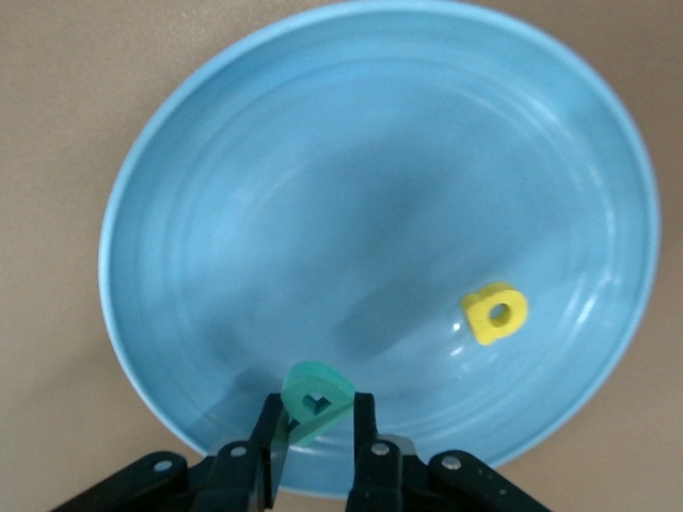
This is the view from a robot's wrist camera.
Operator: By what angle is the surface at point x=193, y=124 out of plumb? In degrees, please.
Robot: About 38°.
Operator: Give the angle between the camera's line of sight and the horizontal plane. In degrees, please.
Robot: About 66°.
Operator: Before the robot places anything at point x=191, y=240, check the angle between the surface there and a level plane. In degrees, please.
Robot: About 20°.
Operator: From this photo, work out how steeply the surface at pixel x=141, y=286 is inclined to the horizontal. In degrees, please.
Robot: About 43°.
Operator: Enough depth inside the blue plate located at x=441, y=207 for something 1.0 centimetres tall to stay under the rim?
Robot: Yes.
